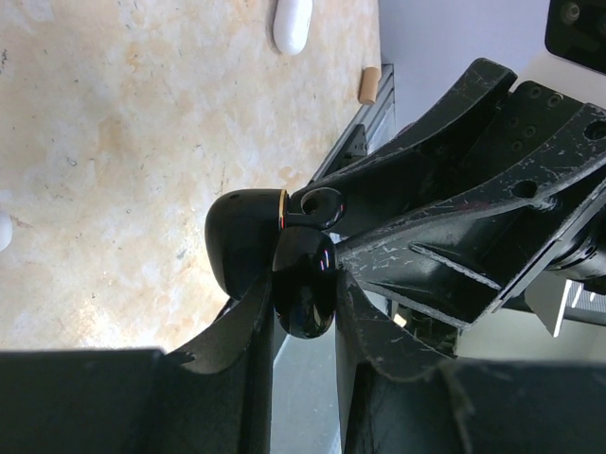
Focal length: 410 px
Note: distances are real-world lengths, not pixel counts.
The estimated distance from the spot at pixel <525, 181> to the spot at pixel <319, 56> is thirty-seven centimetres.
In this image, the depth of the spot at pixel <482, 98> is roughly eighteen centimetres.
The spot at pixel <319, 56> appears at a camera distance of forty-seven centimetres.
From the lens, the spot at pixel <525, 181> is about fifteen centimetres away.
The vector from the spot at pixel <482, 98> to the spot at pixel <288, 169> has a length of twenty-seven centimetres.
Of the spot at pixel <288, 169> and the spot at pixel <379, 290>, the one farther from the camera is the spot at pixel <288, 169>.
